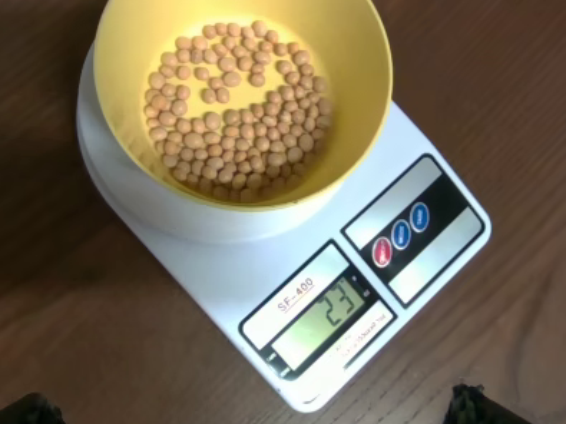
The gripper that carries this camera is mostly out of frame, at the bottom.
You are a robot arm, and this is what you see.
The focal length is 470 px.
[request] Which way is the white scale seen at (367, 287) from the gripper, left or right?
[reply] Right.
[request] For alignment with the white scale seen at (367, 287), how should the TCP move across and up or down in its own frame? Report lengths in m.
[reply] 0.059 metres right / 0.050 metres down.
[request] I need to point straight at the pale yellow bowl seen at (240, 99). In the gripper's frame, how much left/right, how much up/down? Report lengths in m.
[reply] 0.007 metres left / 0.041 metres up.
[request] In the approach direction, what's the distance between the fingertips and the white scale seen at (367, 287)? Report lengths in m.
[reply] Approx. 0.143 metres.
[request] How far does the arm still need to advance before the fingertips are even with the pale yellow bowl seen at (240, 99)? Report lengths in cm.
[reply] Approx. 17.0 centimetres.
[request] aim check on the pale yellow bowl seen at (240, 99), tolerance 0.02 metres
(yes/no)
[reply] No.
